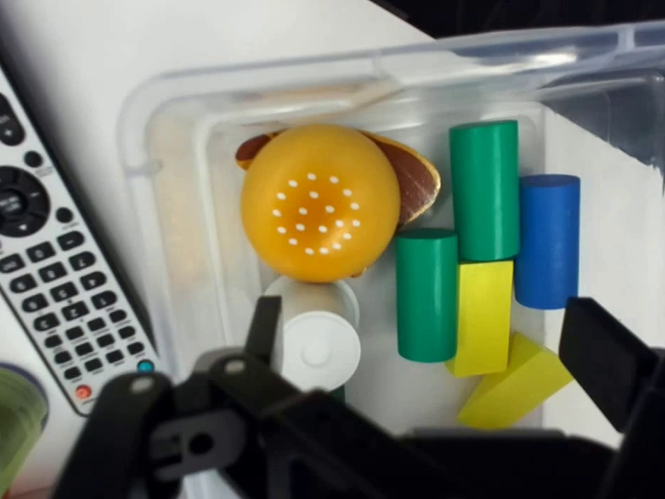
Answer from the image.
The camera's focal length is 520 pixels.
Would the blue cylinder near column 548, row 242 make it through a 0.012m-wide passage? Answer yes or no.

no

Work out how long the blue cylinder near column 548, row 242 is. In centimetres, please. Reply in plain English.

In real life, the blue cylinder near column 548, row 242 is about 6.4cm long.

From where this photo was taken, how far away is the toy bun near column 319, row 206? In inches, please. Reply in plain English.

The toy bun near column 319, row 206 sits 8.3in from the camera.

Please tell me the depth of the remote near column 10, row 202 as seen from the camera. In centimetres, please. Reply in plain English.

The remote near column 10, row 202 appears at a camera distance of 20.8cm.

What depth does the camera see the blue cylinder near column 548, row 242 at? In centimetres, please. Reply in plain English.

The camera sees the blue cylinder near column 548, row 242 at a depth of 23.8cm.

